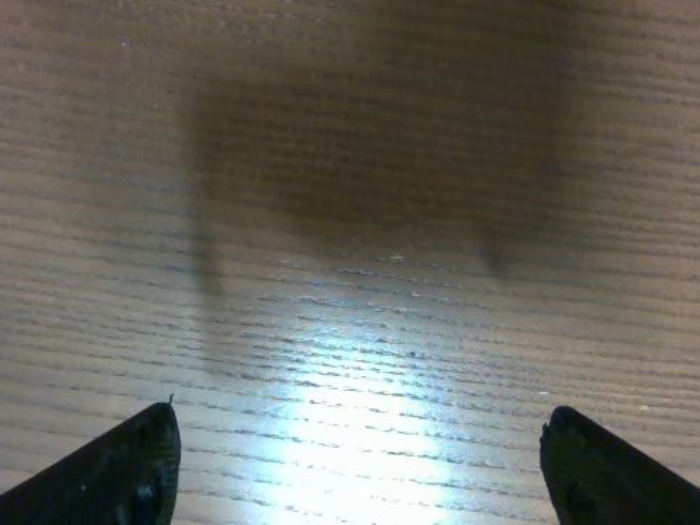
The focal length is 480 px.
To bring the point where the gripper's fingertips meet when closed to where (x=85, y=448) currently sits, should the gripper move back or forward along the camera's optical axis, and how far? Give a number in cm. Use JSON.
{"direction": "back", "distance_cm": 2.2}

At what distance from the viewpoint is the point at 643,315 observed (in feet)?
0.42

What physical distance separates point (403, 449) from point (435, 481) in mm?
15

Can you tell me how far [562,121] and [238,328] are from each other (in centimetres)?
10.0

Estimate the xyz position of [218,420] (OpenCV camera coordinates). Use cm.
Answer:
(-3.7, 4.5, 13.5)

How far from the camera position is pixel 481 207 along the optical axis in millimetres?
122

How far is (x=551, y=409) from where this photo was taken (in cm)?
13.5

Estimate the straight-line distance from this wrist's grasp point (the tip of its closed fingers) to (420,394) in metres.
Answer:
0.04

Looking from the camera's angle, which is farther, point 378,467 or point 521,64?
point 378,467

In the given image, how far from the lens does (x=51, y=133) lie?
11.8 centimetres

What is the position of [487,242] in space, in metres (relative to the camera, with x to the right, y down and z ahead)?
(0.036, -0.005, 0.124)

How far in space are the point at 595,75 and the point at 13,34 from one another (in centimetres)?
14.1

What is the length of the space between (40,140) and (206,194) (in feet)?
0.14

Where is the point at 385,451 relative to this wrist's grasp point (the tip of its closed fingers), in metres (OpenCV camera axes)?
(0.009, 0.021, 0.042)

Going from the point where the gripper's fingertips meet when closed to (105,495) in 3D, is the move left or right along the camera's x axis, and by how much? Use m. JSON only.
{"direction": "left", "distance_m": 0.038}

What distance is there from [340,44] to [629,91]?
0.240ft

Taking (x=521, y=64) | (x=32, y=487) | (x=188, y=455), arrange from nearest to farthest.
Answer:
(x=32, y=487) → (x=521, y=64) → (x=188, y=455)

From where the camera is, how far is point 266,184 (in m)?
0.12

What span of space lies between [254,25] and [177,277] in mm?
66

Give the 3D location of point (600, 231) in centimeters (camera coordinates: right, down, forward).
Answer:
(6.7, -0.8, 12.4)

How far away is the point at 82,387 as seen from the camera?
13.3cm

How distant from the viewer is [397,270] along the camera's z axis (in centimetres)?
12.6

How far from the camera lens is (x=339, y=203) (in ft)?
0.40

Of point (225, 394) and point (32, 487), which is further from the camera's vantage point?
point (225, 394)

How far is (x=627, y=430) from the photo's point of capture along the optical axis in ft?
0.45

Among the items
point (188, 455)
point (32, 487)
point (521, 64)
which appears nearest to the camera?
point (32, 487)
